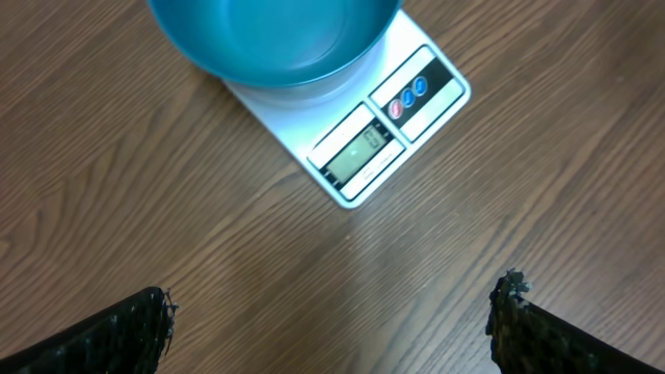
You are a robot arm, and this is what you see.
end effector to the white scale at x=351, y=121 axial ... 0.207 m
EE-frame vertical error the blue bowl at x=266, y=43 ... up 0.058 m
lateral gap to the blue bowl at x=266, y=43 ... left 0.053 m
